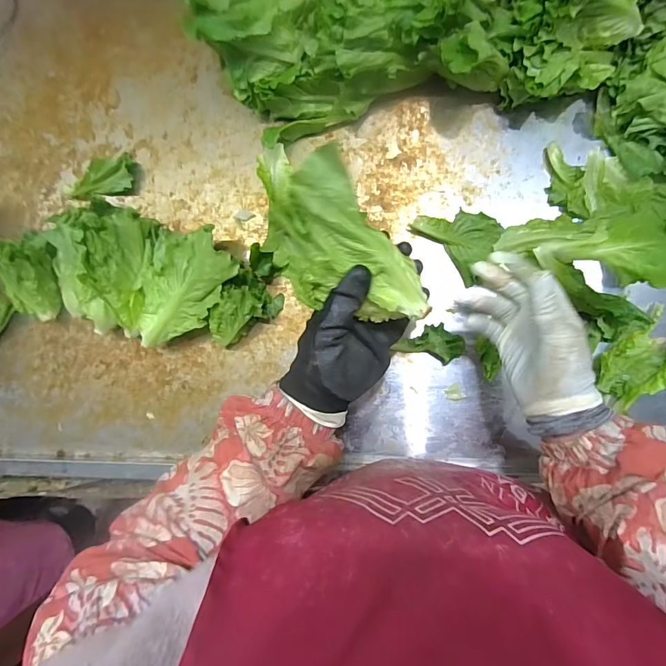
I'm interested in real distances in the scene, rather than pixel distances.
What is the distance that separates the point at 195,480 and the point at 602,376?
15.75 inches

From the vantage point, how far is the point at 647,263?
1.011 ft

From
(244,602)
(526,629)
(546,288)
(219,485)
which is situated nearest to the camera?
(526,629)

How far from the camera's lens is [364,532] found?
0.746ft

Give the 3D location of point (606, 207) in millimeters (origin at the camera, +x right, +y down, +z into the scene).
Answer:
(309, -142, 409)

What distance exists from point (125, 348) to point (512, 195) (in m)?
0.508

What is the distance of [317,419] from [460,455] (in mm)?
207

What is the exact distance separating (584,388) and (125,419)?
1.620ft

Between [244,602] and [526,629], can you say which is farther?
[244,602]

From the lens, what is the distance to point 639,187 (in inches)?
15.87

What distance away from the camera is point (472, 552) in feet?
0.675

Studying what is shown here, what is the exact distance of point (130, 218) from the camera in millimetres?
448

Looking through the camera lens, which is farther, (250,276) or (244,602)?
(250,276)

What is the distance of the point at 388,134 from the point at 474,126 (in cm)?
10.6

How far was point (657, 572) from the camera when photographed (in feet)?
0.832

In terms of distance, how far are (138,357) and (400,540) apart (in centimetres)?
40.6

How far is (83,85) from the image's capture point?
1.736 ft

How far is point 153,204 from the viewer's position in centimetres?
50.7

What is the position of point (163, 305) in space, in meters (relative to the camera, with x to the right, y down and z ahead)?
(-0.191, -0.033, 0.459)

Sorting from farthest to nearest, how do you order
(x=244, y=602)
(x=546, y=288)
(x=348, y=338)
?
1. (x=348, y=338)
2. (x=546, y=288)
3. (x=244, y=602)

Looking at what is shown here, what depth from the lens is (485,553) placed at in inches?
8.11

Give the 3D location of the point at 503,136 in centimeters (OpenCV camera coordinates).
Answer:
(20.7, -23.7, 44.3)

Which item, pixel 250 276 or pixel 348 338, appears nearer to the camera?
pixel 348 338
